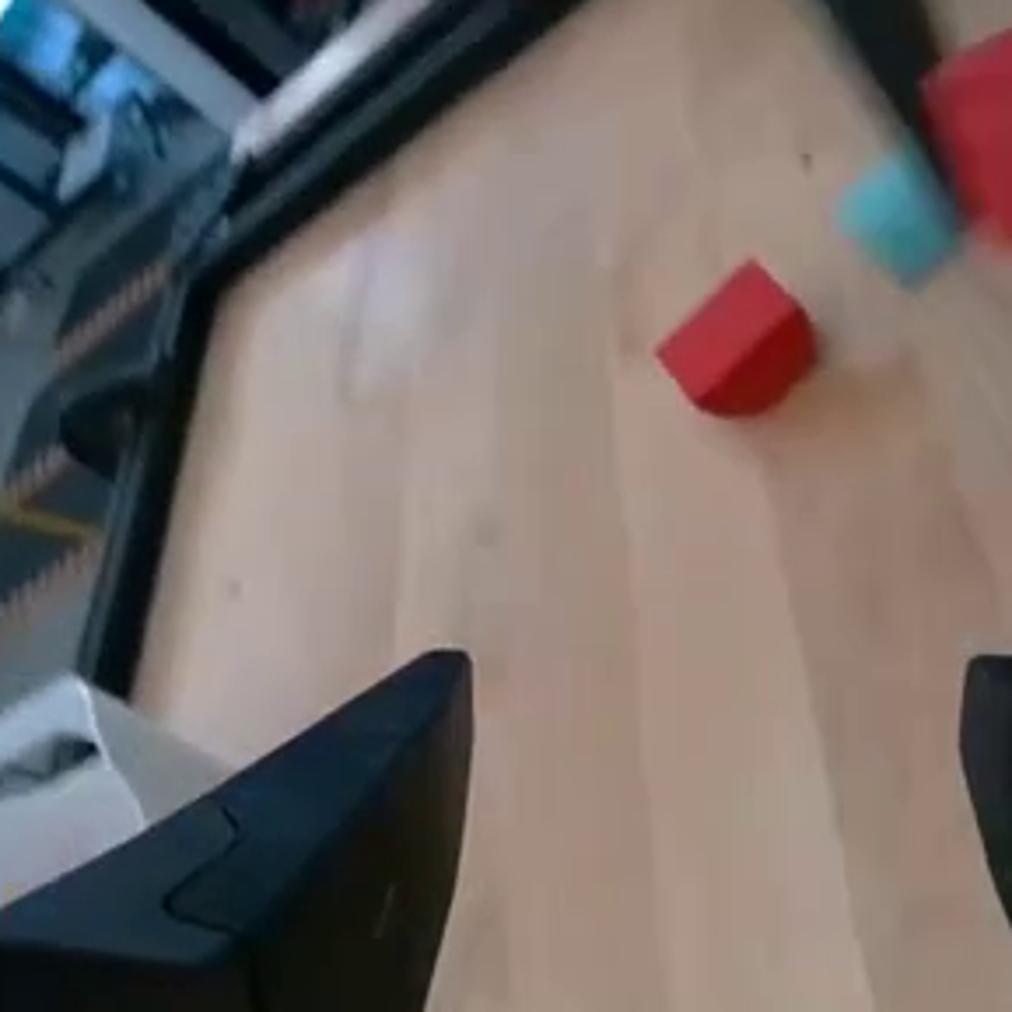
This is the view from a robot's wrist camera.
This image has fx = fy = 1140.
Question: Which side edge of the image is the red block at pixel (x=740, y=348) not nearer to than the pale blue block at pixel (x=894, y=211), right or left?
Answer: right

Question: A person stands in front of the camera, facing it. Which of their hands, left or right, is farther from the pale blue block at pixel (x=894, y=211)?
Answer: right

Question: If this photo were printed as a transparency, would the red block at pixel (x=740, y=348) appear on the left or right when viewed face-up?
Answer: right

